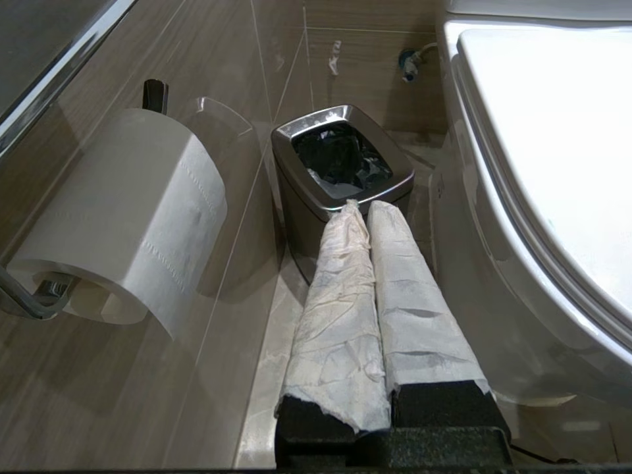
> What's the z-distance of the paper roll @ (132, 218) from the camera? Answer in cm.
20.3
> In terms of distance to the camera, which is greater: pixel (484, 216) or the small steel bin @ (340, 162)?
small steel bin @ (340, 162)
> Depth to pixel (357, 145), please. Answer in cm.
72.0
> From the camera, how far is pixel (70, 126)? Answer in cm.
26.4
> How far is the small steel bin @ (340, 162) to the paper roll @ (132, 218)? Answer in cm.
55.1
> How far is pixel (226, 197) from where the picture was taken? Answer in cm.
54.3
